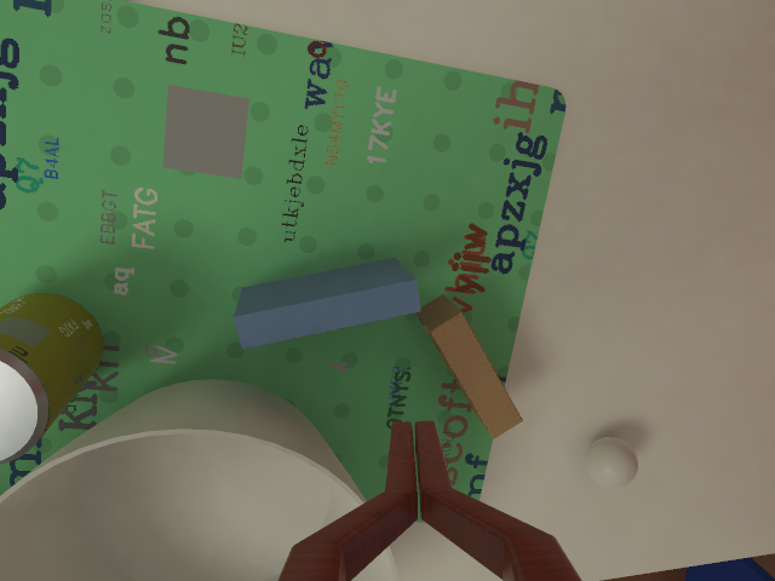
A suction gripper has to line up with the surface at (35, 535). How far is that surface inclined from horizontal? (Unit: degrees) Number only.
77
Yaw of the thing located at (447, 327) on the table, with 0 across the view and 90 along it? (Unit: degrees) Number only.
60
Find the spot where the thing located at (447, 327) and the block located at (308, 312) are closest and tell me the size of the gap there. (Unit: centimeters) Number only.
2.5
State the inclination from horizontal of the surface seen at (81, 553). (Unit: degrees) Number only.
76
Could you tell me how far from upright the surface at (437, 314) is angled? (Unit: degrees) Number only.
0
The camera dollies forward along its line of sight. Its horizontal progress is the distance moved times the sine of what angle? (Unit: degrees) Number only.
18
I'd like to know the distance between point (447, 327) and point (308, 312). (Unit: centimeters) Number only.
10.3
